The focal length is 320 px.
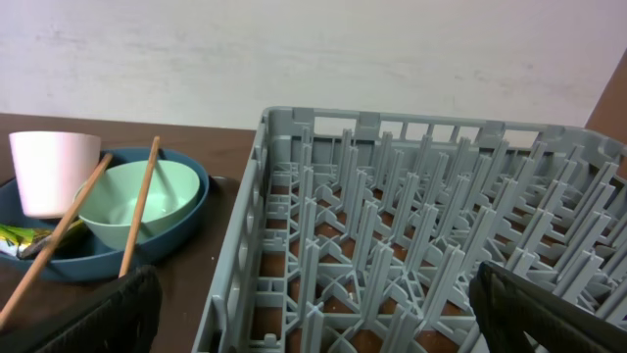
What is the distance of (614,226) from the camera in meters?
0.38

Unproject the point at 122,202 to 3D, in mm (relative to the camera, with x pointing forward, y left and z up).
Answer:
(365, 217, -32)

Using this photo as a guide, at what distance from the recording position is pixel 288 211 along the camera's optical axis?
1.261 ft

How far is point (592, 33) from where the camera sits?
53.9 cm

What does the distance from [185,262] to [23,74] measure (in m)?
0.52

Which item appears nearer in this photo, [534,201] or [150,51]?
[534,201]

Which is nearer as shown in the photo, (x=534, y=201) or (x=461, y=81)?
(x=534, y=201)

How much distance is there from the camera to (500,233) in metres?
0.38

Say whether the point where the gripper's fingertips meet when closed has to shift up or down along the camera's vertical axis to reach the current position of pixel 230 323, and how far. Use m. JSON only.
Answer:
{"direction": "down", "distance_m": 0.052}

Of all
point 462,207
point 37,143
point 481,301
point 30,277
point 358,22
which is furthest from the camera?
point 358,22

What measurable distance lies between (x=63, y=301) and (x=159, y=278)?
7.5 centimetres

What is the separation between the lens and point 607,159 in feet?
1.37

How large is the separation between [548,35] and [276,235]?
573 millimetres

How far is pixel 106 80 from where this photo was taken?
56.5 centimetres

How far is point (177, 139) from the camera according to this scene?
55.6 centimetres

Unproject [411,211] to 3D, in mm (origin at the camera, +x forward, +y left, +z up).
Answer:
(414, -132, -47)

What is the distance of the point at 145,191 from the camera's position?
1.035 feet

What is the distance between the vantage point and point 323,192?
424 millimetres

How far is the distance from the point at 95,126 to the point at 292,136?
38.8 centimetres

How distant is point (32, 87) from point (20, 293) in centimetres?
52.3

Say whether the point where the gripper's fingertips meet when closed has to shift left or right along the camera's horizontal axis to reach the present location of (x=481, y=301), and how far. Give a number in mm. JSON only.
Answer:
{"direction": "right", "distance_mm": 50}

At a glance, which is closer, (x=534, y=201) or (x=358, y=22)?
(x=534, y=201)

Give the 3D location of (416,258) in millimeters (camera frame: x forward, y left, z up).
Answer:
(304, -102, -80)

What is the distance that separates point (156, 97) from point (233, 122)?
0.476 feet

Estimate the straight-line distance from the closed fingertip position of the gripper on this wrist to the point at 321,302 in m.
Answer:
0.19

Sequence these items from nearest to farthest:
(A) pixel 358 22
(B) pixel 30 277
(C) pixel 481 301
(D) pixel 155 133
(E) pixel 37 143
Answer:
(C) pixel 481 301
(B) pixel 30 277
(E) pixel 37 143
(A) pixel 358 22
(D) pixel 155 133

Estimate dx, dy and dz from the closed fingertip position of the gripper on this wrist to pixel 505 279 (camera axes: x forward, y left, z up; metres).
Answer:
(-0.014, -0.050, 0.008)
